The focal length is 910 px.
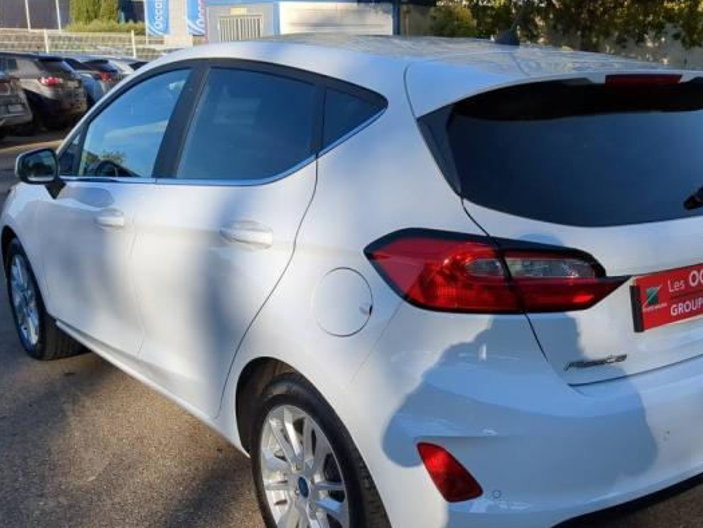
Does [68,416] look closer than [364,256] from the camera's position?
No

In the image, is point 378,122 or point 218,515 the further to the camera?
point 218,515

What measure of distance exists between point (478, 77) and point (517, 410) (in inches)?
38.5

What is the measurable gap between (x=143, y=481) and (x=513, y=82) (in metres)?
2.21

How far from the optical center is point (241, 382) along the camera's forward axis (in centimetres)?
308

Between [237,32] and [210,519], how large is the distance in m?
15.7

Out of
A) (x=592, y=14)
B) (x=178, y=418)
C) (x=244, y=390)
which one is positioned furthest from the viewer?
(x=592, y=14)

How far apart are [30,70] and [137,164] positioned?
55.9 ft

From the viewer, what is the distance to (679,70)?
293cm

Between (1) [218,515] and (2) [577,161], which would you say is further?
(1) [218,515]

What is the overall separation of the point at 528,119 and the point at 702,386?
0.92m

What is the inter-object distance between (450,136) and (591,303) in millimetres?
605

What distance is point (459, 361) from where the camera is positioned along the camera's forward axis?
2.35 meters

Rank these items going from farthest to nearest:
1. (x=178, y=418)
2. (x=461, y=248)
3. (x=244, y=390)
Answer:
(x=178, y=418) > (x=244, y=390) > (x=461, y=248)

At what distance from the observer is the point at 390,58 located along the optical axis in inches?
114

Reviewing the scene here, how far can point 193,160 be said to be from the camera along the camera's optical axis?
3469 mm

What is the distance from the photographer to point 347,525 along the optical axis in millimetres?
2672

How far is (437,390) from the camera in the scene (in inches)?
92.3

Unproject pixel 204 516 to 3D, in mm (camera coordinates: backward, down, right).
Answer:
(-3409, 941, -547)

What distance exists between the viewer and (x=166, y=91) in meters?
3.81

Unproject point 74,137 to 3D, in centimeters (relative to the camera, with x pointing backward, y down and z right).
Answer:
(-453, -60, -133)

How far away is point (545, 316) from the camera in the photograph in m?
2.33

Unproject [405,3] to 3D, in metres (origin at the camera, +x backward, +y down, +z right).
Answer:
(-17.91, -5.06, 1.05)
